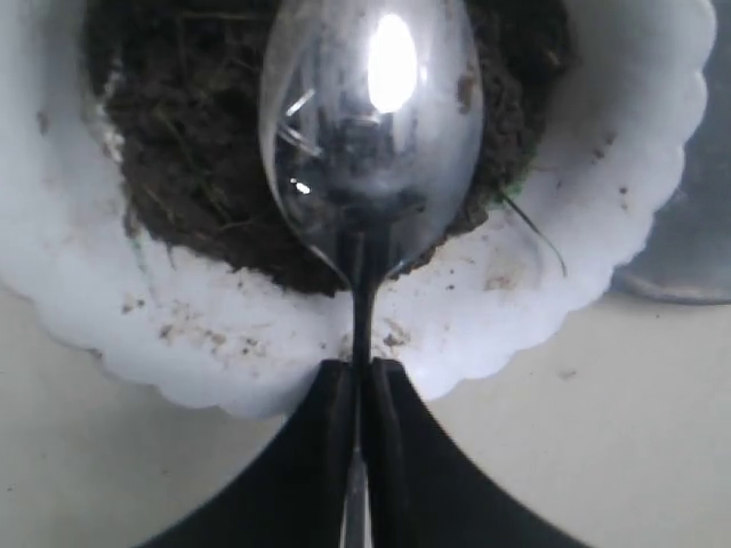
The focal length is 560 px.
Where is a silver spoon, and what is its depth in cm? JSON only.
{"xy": [371, 114], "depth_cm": 10.0}
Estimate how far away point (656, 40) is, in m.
0.101
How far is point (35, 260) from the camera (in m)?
0.094
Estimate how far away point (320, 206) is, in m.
0.106
